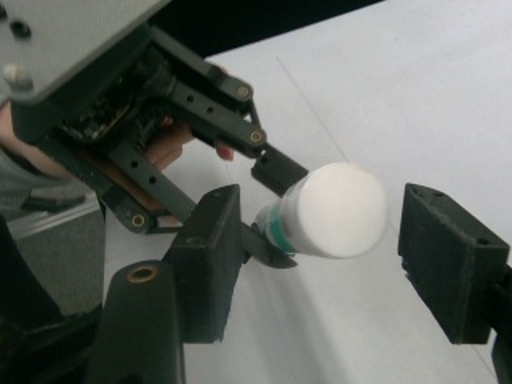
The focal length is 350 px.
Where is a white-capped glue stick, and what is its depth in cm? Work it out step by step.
Pixel: (325, 220)
Endpoints: (301, 181), (358, 255)
Apparent size = √((358 - 301)² + (255 - 181)²) = 93 px
Actual size ≈ 2.8 cm
Depth = focal length × actual size / apparent size = 350 × 2.8 / 93 = 10.5 cm
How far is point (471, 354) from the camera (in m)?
0.178
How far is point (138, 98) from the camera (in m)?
0.152
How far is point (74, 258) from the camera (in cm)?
119.0
